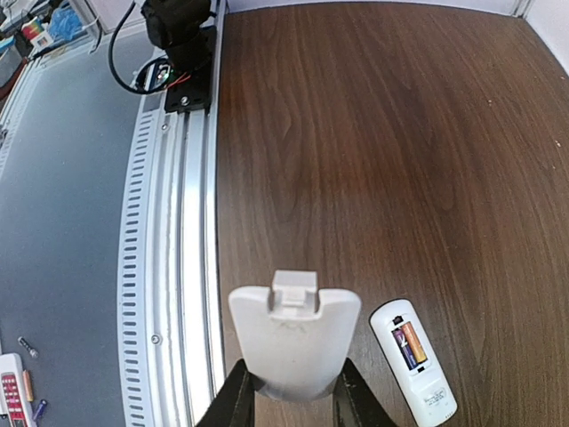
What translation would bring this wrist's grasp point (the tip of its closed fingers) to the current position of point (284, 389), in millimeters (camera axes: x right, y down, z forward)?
(-3, -3, -15)

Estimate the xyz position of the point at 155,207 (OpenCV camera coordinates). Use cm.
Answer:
(-16.3, -0.5, 34.4)

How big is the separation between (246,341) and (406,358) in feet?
0.809

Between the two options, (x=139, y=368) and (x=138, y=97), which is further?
(x=138, y=97)

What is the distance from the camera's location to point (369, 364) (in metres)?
0.269

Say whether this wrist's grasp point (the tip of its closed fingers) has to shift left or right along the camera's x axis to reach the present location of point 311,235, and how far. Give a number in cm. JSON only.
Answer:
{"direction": "right", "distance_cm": 2.3}

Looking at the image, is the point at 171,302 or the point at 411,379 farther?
the point at 171,302

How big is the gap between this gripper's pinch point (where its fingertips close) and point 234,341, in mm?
217

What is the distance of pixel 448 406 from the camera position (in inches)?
8.92

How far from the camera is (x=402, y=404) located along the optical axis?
250mm

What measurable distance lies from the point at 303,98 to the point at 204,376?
1.185 ft

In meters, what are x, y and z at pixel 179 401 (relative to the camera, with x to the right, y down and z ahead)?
(-0.116, 0.202, 0.263)

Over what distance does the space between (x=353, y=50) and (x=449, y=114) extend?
0.587ft

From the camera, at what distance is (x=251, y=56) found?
43.0cm

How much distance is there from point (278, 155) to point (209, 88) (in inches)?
5.92

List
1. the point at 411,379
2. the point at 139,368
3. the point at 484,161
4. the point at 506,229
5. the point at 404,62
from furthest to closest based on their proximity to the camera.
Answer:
the point at 404,62 > the point at 484,161 > the point at 506,229 > the point at 139,368 > the point at 411,379

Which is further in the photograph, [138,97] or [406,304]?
[138,97]

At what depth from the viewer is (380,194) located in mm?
332

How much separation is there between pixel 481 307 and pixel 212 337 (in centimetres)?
29.5

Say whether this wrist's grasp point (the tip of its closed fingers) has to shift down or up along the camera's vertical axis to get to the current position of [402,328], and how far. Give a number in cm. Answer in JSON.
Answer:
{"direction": "down", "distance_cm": 5.7}

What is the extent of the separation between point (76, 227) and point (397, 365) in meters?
0.424

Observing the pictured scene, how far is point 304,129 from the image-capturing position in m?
0.370

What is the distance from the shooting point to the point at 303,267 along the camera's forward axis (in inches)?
12.20

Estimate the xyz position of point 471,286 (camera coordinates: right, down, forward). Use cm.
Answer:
(20.4, 8.3, 28.7)

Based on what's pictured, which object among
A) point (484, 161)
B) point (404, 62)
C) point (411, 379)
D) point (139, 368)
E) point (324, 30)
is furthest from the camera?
point (324, 30)

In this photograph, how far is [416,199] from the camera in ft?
1.072

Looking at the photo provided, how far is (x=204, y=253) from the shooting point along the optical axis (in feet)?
1.053
